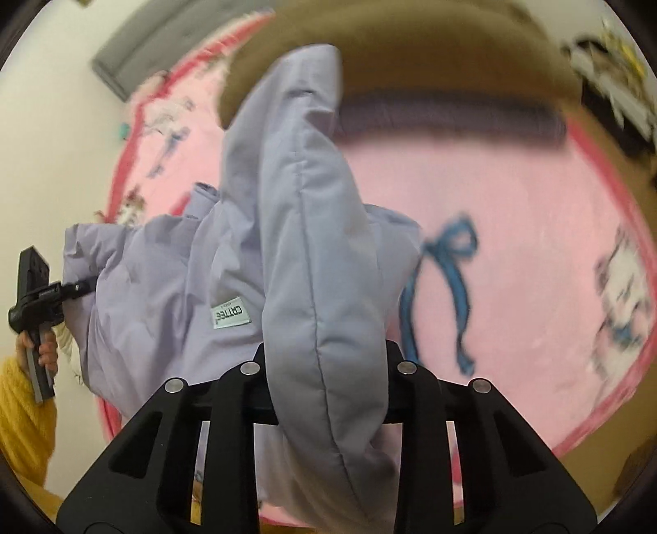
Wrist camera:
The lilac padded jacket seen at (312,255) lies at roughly 2.9 inches from the camera.
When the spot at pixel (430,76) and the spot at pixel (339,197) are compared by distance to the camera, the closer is the spot at pixel (339,197).
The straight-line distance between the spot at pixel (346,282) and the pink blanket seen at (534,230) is 10.3 inches.
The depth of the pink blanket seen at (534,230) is 8.1 inches.
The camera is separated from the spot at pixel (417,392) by 2.6 inches.
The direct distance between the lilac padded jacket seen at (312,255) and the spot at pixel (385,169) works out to 10.3 inches.
